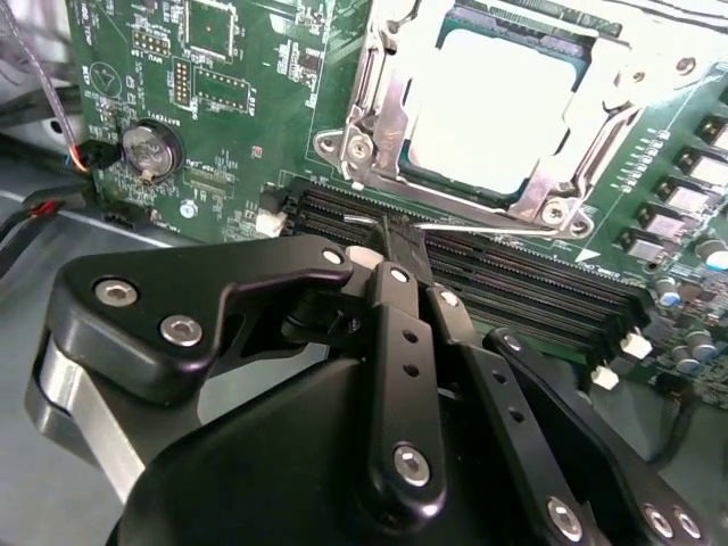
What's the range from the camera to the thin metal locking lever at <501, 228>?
~16.3 centimetres
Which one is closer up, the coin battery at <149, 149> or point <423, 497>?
point <423, 497>
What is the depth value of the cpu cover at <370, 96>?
~14.1 centimetres
